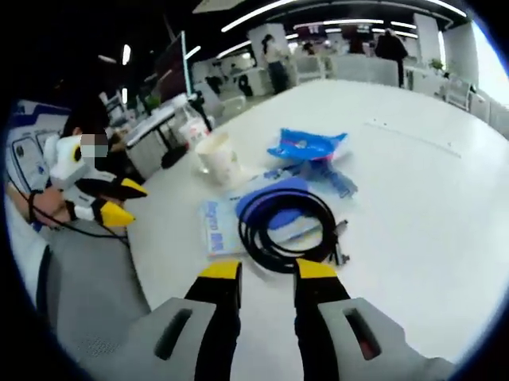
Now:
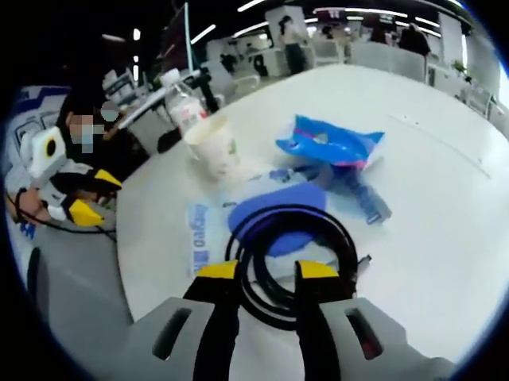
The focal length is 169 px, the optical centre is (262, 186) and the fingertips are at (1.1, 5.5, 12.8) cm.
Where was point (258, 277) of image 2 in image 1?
[264, 245]
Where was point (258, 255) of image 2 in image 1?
[261, 230]
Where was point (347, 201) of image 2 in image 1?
[323, 185]
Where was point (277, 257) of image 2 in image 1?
[276, 229]
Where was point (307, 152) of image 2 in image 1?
[291, 155]
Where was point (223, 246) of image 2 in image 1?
[233, 228]
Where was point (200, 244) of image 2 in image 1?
[215, 228]
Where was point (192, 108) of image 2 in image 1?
[198, 127]
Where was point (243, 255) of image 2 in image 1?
[250, 232]
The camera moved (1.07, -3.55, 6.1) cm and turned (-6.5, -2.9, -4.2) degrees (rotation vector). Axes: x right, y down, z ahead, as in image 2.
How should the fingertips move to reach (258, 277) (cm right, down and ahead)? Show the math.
Match in image 1: (264, 245)
Lens distortion: too large to triangulate
Depth: about 12.9 cm
Right of the camera: about -0.4 cm
Down from the camera: about 7.8 cm
Offset = (right, down, depth) - fingertips = (-0.4, 7.8, 12.9) - (1.1, 5.5, 12.8) = (-1.5, 2.3, 0.1) cm
Would closing now pinch that exact spot? no
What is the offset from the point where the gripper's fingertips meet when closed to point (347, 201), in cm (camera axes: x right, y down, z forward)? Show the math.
Match in image 1: (323, 185)
Lens distortion: small
With the camera's turn undone = (323, 185) rotated by (6.5, 2.9, 4.2) degrees = (334, 170)
Parallax in y = 170 - 201 = -31 px
Pixels from centre = 170 - 186 = -16 px
Depth = (focal length * move down - pixels from centre * move ahead) / parallax = (169 * (-3.55) - (-16) * 6.1) / (-31) = (-599.95 - (-97.6)) / (-31) = -502.35 / (-31) = 16.2 cm
Right of the camera: about 8.9 cm
Down from the camera: about 1.6 cm
Offset = (right, down, depth) - fingertips = (8.9, 1.6, 16.2) - (1.1, 5.5, 12.8) = (7.8, -3.9, 3.4) cm
Would closing now pinch that exact spot? no
